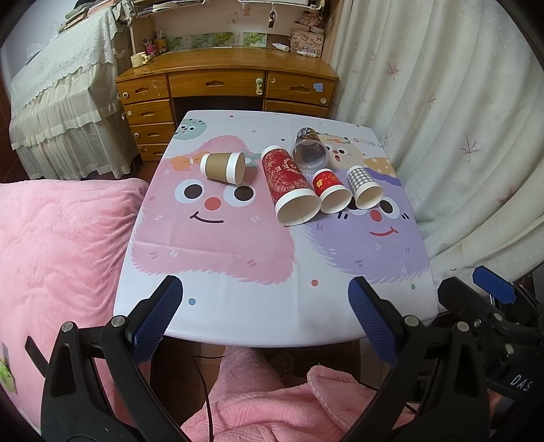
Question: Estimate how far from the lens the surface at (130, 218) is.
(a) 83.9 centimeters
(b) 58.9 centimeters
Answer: (b)

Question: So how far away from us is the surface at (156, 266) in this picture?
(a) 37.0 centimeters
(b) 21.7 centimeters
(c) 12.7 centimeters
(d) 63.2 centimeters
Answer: (a)

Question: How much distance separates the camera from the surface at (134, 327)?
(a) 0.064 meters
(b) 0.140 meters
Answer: (a)

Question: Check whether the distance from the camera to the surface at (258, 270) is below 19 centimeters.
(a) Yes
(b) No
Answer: (b)

